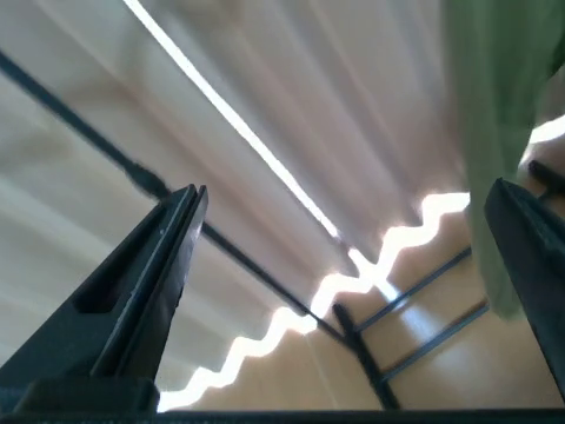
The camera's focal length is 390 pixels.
Tell me the distance from the viewpoint to pixel (460,326).
=> around 95.9 cm
Who is nearer to the camera, pixel (324,225) or pixel (320,299)?
=> pixel (324,225)
Give an estimate of the distance between pixel (331,200) and pixel (324,225).
=> around 7.3 cm
